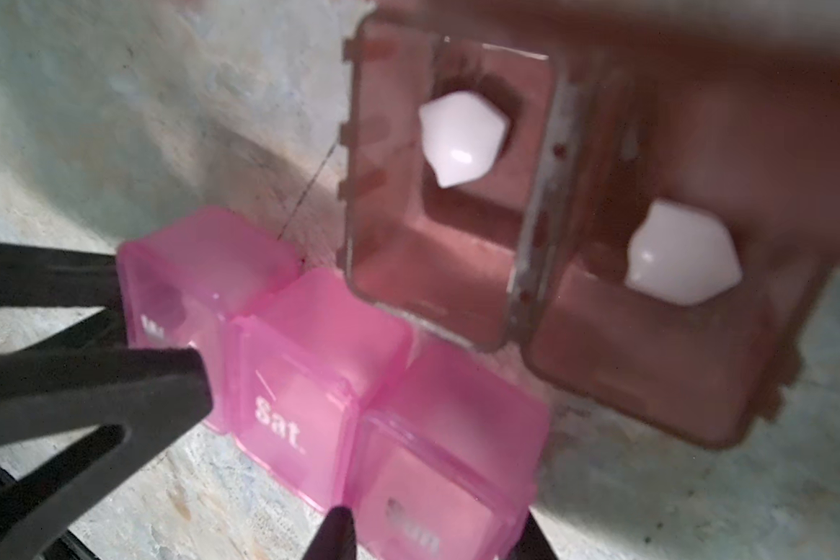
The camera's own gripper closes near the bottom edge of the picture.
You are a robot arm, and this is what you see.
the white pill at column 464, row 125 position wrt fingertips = right 7 mm, up 71 mm and forward 12 mm
